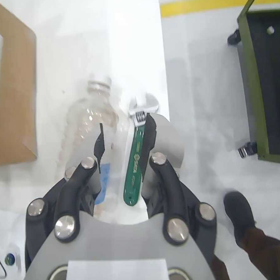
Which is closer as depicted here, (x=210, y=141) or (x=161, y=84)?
(x=161, y=84)

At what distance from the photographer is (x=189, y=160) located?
2.605ft

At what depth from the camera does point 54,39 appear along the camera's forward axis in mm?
235

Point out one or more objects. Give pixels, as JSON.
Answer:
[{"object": "green-handled wrench", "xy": [135, 152]}, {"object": "clear bottle", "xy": [87, 120]}]

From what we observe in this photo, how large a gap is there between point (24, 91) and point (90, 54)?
12.4cm

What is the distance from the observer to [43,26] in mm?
238

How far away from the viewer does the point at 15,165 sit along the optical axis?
0.24m

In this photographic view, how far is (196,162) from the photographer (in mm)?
791

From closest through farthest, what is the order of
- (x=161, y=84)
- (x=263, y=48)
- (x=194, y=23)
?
1. (x=161, y=84)
2. (x=263, y=48)
3. (x=194, y=23)

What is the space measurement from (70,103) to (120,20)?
16.0 centimetres

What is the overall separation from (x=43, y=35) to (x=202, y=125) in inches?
29.44

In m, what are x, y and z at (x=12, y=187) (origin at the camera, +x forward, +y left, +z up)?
(0.242, 0.224, -0.086)

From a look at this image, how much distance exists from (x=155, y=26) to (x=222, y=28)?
2.693 feet

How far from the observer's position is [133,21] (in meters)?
0.22

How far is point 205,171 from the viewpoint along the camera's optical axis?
2.583 ft

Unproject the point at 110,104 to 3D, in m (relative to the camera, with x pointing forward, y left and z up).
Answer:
(0.220, 0.046, 0.052)

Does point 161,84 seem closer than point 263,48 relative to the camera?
Yes

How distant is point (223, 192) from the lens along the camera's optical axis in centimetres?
78.1
